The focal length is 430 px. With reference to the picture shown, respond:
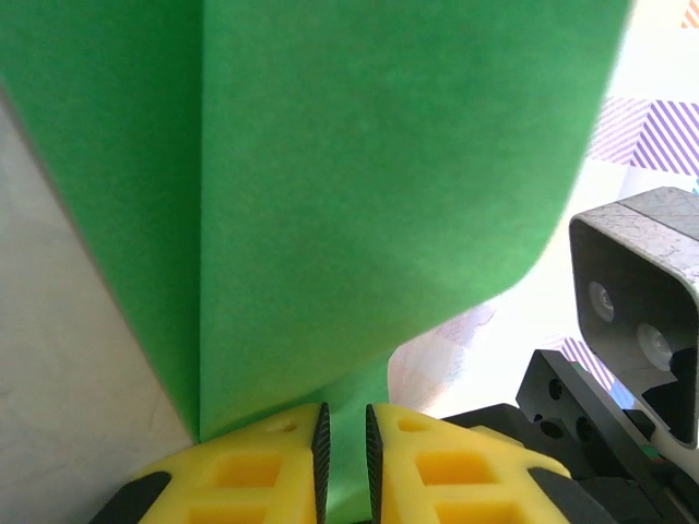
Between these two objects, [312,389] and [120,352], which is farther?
[312,389]

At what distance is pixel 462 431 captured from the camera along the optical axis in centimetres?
7.5

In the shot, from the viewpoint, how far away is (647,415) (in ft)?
0.408

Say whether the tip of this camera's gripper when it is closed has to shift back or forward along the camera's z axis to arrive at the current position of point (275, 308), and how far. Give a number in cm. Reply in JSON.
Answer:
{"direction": "back", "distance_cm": 2.0}

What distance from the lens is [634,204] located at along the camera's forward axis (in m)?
0.098

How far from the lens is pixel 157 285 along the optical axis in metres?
0.057

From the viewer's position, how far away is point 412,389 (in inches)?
5.89

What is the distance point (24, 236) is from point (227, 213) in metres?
0.025

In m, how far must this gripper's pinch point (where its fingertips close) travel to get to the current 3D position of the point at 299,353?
0.023

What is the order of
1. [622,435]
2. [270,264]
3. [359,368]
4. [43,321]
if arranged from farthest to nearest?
[622,435] > [359,368] > [270,264] > [43,321]

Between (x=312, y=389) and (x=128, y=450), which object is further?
(x=312, y=389)

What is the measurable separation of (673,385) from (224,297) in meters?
0.100

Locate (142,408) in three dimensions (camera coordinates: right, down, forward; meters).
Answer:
(-0.029, 0.021, 0.061)

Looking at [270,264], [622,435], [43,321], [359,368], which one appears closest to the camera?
[43,321]

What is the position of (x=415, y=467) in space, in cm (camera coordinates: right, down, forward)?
(1.1, 3.1, 6.4)

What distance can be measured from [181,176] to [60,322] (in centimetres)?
2.3

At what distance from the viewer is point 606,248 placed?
0.100 m

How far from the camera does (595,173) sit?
1.112ft

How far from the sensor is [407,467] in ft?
0.209

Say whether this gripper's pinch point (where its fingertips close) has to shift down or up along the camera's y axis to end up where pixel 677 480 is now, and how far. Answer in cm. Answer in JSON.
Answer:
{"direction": "down", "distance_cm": 2.0}

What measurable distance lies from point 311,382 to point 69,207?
2.21 inches

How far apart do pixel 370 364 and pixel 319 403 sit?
1.6 centimetres

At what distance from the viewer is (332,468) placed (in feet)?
0.351

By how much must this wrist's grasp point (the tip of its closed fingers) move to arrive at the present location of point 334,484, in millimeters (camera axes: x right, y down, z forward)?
(-3, 21, 16)

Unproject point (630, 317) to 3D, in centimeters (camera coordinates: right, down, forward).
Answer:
(7.0, 1.3, 10.3)

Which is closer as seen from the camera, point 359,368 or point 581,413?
point 359,368
